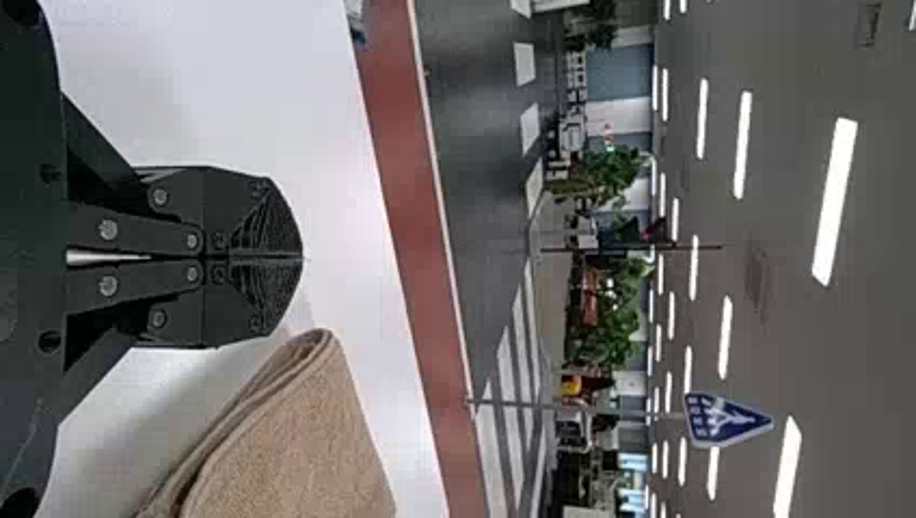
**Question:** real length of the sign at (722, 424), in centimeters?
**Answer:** 51.1cm

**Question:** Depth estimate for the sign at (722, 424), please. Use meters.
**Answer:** 2.907m

